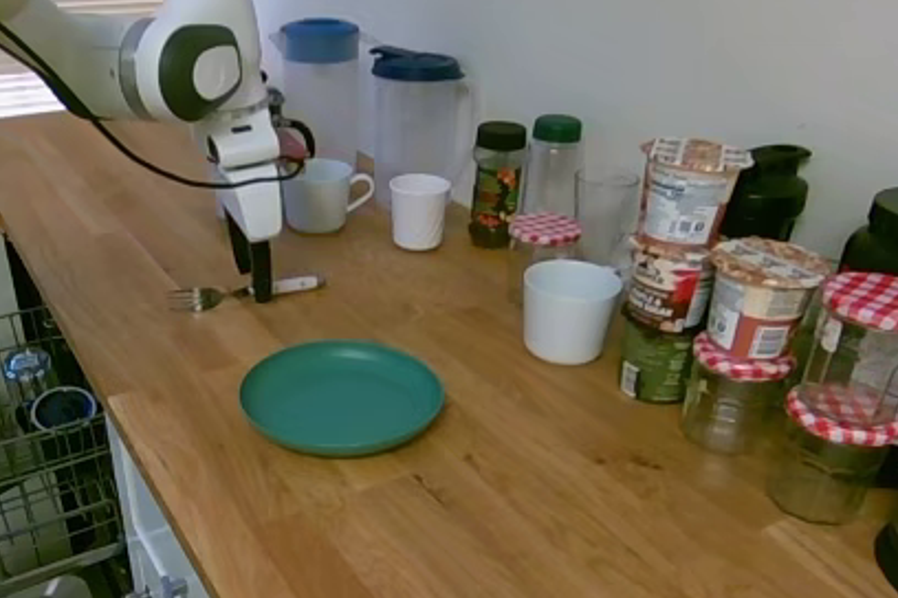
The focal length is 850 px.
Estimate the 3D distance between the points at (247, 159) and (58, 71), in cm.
19.4
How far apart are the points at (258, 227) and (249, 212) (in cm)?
1.9
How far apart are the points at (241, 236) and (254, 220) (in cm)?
15.7
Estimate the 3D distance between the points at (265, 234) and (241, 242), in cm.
15.3
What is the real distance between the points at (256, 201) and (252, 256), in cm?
8.6
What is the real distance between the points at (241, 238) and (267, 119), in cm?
18.2
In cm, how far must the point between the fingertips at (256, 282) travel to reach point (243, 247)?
5.0
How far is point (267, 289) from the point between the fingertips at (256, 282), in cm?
5.1
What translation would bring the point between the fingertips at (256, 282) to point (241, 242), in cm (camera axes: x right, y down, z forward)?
-2.0, -5.0, 1.0
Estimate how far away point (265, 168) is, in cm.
87.3
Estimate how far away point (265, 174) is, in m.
0.87
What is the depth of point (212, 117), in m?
0.88
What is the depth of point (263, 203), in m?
0.88
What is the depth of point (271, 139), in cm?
86.6
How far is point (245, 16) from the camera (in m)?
0.84
